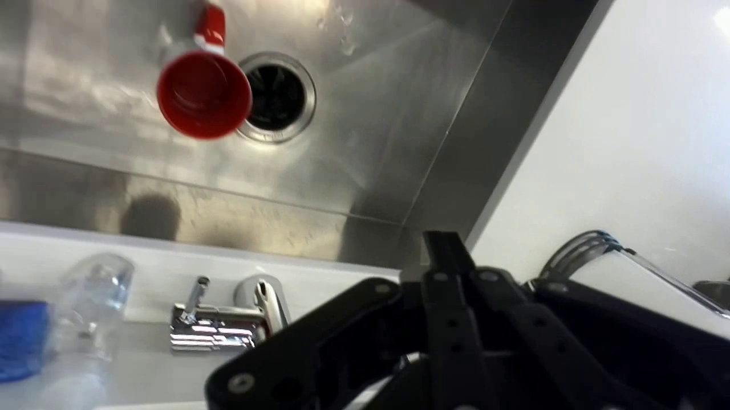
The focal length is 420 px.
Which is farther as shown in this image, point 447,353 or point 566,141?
point 566,141

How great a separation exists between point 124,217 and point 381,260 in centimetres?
39.9

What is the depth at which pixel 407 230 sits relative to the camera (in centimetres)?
72.4

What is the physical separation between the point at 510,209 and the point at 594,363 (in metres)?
0.522

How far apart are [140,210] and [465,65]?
0.493 metres

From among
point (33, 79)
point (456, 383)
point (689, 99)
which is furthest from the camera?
point (689, 99)

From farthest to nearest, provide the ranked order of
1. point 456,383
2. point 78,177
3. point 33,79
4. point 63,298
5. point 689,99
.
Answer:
point 689,99 → point 78,177 → point 33,79 → point 63,298 → point 456,383

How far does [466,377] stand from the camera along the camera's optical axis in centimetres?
7.8

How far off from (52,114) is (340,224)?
393 mm

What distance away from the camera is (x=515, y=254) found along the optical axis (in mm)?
638

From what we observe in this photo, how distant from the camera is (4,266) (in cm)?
35.6

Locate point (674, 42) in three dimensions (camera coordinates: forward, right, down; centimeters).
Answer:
(52.9, 38.7, -20.7)

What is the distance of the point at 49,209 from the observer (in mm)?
498

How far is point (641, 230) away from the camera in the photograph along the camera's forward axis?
0.735 metres

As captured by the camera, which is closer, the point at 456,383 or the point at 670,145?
the point at 456,383

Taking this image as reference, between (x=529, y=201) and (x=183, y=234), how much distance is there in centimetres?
48.0

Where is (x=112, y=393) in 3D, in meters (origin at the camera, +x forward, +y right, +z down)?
(0.353, -0.215, 0.157)

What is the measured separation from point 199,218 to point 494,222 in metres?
0.404

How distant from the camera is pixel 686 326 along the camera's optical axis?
103 mm

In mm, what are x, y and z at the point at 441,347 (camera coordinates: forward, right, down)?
(89, 16, 30)

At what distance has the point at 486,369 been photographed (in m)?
0.082

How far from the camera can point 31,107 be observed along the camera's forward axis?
449 millimetres

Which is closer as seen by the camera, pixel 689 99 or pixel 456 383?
pixel 456 383
